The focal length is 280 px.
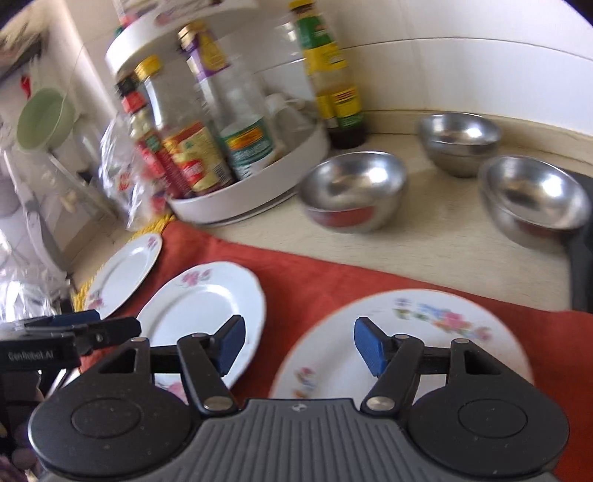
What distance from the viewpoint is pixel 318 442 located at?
4.5 cm

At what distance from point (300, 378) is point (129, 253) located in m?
0.38

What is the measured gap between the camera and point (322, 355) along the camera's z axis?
0.600 ft

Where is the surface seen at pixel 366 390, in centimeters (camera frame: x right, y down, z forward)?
(4.3, 8.7, 16.1)

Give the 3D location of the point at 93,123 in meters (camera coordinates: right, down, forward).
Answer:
(-0.422, -0.274, 0.400)

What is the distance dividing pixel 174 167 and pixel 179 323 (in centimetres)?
22.1

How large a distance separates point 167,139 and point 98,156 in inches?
11.20

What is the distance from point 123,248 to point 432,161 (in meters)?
0.50

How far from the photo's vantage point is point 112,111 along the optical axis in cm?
38.9

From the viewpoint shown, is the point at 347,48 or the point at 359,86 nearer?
the point at 347,48

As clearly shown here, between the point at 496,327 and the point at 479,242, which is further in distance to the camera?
the point at 479,242

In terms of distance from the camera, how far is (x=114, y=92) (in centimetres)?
36.7

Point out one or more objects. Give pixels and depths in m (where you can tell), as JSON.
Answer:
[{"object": "red cloth", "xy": [334, 282], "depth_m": 0.244}, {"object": "green bowl", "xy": [45, 119]}, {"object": "large floral plate", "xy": [426, 334]}]

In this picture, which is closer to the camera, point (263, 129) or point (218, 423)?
point (218, 423)

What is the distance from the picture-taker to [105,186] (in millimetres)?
349

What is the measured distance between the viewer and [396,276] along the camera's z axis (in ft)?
0.73

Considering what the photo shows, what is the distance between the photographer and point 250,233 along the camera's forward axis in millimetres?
349

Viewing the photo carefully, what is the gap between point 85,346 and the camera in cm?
11.8
